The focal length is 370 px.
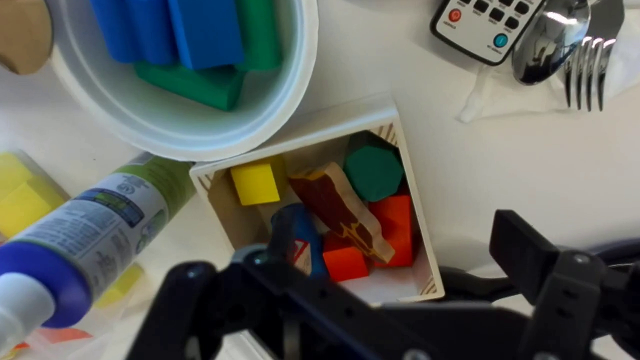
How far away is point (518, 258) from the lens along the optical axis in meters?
0.137

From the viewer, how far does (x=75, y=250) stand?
0.567 feet

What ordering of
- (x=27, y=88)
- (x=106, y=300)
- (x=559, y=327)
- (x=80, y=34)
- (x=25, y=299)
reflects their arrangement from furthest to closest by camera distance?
(x=106, y=300) > (x=27, y=88) > (x=80, y=34) > (x=25, y=299) > (x=559, y=327)

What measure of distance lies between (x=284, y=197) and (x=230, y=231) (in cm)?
5.8

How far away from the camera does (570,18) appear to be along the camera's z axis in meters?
0.212

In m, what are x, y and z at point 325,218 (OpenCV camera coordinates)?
(0.002, 0.028, 0.272)

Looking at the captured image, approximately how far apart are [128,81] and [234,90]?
0.206 ft

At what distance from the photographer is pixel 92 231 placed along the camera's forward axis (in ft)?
0.608

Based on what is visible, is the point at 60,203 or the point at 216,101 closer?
the point at 216,101

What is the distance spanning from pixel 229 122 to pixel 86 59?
83 mm

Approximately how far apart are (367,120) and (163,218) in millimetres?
143

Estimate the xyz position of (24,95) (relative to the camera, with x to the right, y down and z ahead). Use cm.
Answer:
(-22.5, -6.5, 27.7)

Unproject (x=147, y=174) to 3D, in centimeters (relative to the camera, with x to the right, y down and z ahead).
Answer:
(-11.4, -0.4, 23.8)

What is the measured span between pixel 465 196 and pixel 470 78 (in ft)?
0.297

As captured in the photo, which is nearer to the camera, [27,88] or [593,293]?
[593,293]

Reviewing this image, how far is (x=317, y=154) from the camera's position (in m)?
0.276

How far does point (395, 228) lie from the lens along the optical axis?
0.270 m

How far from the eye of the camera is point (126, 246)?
201mm

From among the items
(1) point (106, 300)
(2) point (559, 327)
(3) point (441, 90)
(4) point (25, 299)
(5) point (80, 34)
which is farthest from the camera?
(1) point (106, 300)

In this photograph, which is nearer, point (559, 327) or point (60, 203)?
point (559, 327)

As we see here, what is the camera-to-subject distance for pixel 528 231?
0.134 m

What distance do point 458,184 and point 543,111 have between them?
7.5cm

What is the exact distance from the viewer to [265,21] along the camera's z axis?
0.604ft
